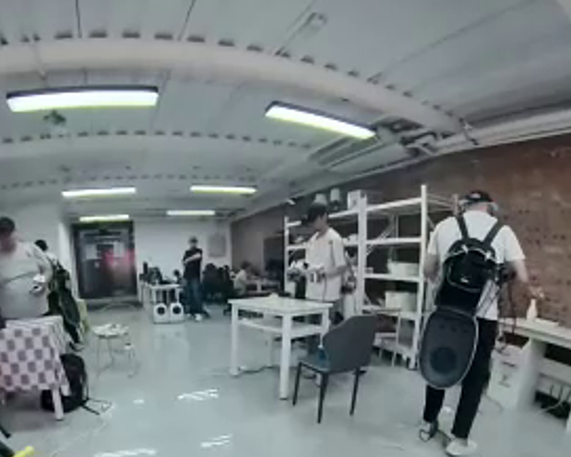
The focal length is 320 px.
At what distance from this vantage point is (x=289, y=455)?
170.5 centimetres

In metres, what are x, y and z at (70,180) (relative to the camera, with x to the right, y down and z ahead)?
(-3.723, -1.138, 5.141)

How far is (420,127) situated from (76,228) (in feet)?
18.297

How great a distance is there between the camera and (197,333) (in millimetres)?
5047

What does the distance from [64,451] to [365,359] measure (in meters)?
2.293

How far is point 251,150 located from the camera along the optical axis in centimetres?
513.1

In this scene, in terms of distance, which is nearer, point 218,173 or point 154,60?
point 154,60

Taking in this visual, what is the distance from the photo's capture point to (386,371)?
3564mm

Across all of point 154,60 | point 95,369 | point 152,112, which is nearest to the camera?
point 154,60

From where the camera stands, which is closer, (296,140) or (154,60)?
(154,60)

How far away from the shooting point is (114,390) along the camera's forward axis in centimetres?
244.8

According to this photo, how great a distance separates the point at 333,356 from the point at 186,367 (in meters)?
1.990

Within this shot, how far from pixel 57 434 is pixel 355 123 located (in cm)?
406.2

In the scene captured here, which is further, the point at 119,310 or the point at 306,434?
the point at 119,310

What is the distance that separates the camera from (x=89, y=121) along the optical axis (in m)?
3.629

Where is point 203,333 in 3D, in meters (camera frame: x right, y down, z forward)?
(-1.339, 1.731, 5.063)

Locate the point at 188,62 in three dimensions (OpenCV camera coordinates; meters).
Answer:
(-0.705, -1.416, 2.641)

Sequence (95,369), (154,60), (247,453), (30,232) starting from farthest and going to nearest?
1. (30,232)
2. (95,369)
3. (154,60)
4. (247,453)

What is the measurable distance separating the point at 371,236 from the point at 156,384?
4093 millimetres

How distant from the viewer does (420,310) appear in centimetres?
378.7

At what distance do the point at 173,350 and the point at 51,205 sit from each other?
377.2cm

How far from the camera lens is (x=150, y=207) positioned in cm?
563.6

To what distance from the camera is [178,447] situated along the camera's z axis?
1649 millimetres
